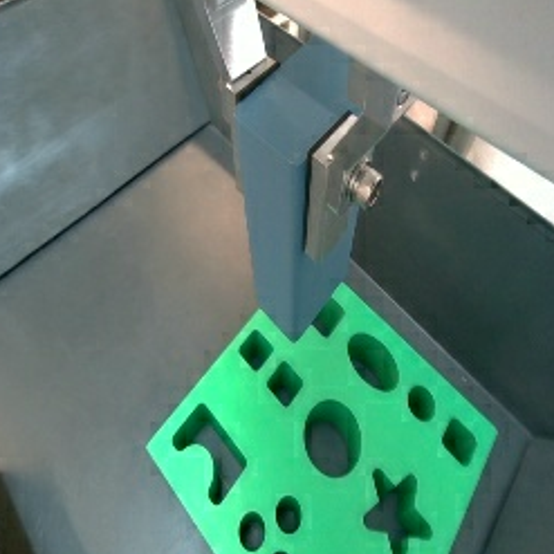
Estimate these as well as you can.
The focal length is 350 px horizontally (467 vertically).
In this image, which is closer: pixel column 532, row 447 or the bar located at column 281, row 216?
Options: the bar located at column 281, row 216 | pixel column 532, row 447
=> the bar located at column 281, row 216
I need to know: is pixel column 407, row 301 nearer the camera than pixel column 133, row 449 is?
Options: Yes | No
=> No
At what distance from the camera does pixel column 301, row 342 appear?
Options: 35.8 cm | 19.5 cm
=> 35.8 cm
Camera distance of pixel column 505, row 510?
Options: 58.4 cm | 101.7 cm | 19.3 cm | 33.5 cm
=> 33.5 cm
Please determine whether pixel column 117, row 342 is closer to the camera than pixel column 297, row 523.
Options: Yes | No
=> No
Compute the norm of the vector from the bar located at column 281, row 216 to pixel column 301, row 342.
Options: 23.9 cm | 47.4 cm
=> 23.9 cm
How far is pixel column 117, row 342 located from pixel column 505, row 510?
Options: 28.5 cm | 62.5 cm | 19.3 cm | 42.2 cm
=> 42.2 cm
